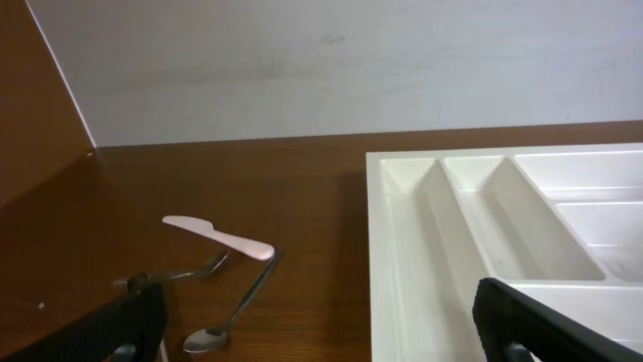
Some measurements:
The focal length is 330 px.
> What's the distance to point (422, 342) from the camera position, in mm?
256 millimetres.
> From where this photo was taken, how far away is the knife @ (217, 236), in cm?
38.9 centimetres.
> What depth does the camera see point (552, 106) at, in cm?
56.0 centimetres.
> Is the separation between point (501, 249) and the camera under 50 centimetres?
Yep.
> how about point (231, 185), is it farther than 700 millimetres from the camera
Nope.
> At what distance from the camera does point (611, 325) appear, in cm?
23.9 centimetres.
